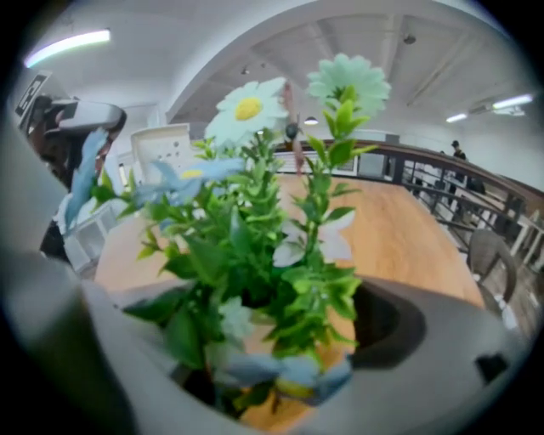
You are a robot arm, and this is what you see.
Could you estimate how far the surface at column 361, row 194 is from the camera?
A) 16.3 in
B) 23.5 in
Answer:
A)
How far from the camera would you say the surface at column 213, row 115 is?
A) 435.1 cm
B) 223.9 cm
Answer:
A)
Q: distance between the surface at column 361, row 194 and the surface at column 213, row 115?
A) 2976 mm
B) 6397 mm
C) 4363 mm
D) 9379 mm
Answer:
B)
